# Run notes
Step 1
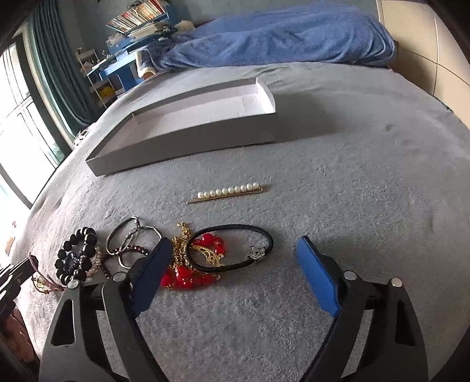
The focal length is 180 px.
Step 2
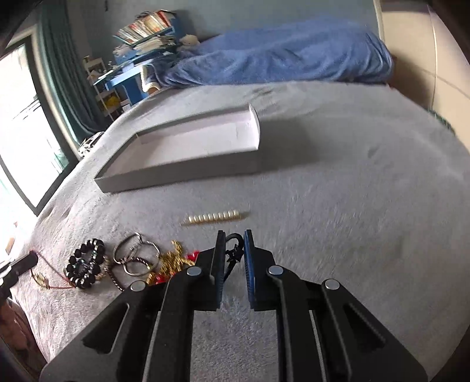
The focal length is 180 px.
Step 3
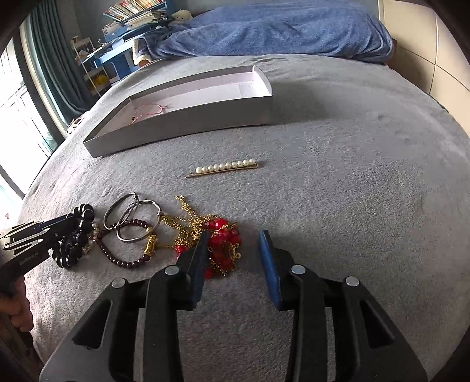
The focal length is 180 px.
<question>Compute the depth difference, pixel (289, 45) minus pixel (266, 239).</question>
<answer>18.9 inches.</answer>
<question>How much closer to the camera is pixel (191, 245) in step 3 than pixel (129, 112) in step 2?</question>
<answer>20.5 inches.</answer>
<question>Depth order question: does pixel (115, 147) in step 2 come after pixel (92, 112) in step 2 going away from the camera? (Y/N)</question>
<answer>N.</answer>
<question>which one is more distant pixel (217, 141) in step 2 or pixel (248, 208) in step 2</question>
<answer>Pixel (217, 141) in step 2.</answer>
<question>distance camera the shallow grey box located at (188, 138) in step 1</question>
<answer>7.7 inches.</answer>
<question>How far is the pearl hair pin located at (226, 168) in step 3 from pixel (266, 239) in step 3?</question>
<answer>3.4 inches.</answer>
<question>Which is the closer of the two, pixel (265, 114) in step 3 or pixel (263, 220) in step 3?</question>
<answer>Pixel (263, 220) in step 3.</answer>
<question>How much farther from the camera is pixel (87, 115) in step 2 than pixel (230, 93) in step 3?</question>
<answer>43.7 inches.</answer>
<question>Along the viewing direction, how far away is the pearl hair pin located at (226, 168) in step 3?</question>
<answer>6.6 inches.</answer>
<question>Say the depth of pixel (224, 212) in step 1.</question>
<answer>5.9 inches.</answer>
